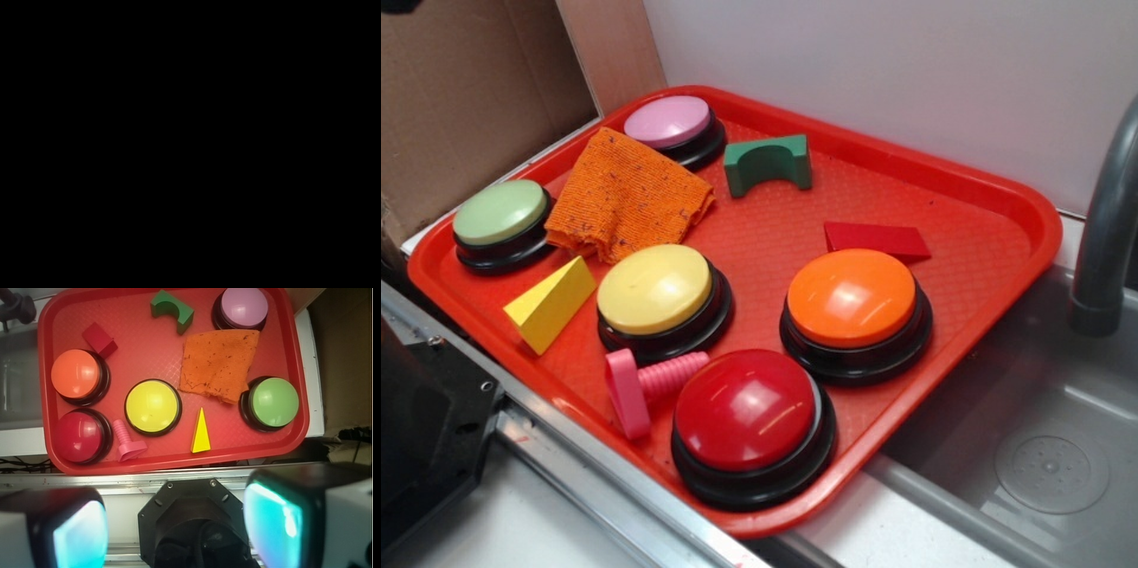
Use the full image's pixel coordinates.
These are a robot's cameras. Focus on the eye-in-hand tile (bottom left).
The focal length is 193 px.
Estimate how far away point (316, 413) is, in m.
0.316
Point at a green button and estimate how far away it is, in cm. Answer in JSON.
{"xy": [272, 402], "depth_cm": 26.8}
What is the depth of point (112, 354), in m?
0.292
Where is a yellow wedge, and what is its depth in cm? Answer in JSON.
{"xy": [200, 434], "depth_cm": 27.7}
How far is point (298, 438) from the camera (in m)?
0.290
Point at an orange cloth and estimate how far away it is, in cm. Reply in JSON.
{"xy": [218, 363], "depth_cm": 27.3}
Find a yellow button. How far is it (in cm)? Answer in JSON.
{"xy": [153, 407], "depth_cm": 26.6}
